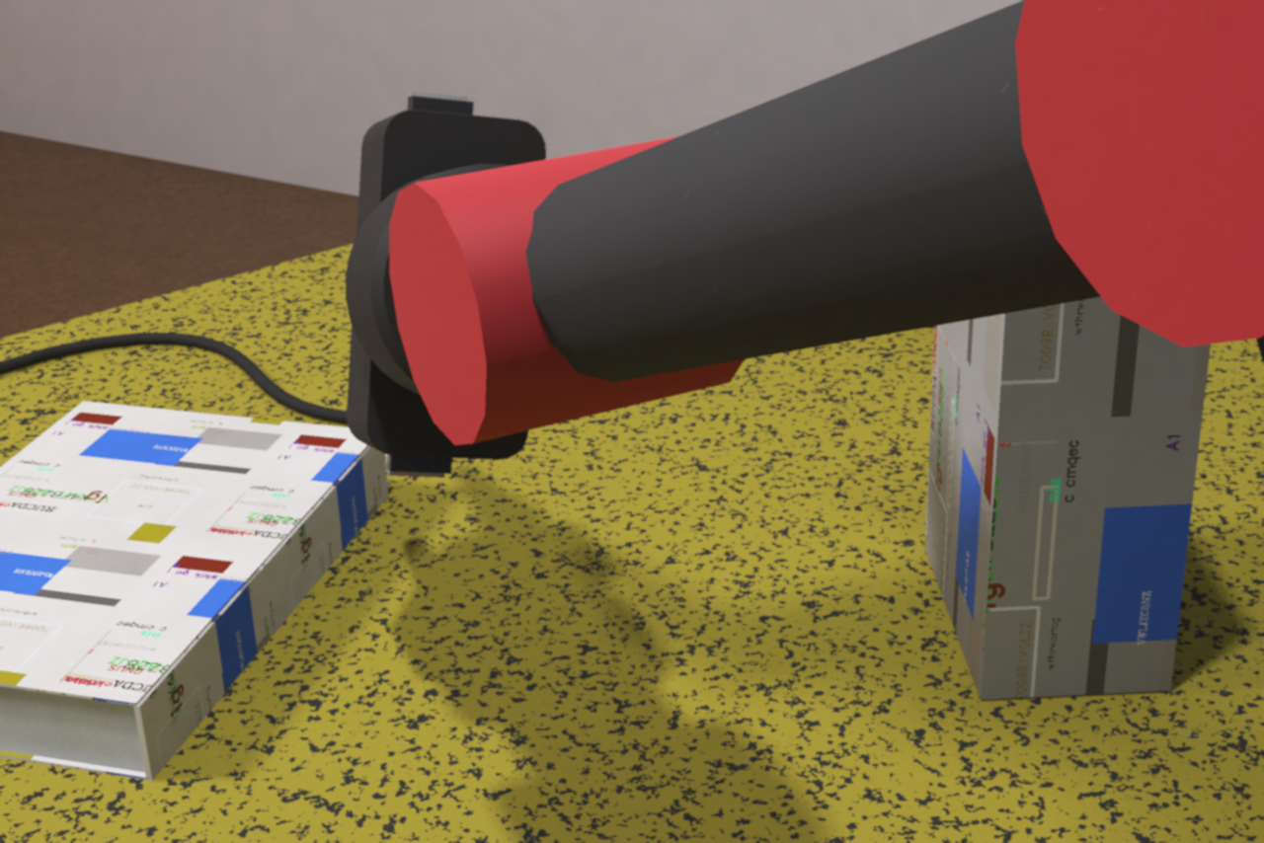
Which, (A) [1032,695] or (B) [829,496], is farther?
(B) [829,496]

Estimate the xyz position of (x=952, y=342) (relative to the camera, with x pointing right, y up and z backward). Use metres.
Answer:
(0.103, 0.026, -0.602)

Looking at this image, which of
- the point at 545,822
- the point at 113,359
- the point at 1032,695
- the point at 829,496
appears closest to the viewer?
the point at 545,822

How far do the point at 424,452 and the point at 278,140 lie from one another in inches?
137.24

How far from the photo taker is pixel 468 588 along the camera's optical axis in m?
0.65

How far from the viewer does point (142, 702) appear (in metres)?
0.55

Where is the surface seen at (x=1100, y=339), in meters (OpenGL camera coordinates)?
(0.133, 0.023, -0.530)

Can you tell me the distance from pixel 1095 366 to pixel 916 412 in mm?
239

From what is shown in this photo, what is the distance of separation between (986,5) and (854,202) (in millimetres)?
2824

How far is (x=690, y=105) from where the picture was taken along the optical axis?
3.36 metres

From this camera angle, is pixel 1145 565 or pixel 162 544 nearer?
pixel 1145 565

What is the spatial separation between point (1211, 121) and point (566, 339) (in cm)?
19.9

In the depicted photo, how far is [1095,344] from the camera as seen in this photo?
1.742 ft

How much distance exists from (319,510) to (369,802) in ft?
0.46

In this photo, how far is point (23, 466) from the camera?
2.256 ft

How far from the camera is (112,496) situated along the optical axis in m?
0.66

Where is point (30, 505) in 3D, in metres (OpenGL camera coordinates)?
(-0.213, -0.030, -0.659)

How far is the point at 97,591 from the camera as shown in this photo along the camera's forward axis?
604 millimetres

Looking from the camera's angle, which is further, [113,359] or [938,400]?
[113,359]

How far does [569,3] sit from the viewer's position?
340.8 centimetres

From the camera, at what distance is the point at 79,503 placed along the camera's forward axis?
2.163 ft

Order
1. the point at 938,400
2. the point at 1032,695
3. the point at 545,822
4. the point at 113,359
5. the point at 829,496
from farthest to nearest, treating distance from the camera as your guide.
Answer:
the point at 113,359, the point at 829,496, the point at 938,400, the point at 1032,695, the point at 545,822

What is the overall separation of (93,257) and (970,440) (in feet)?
10.56
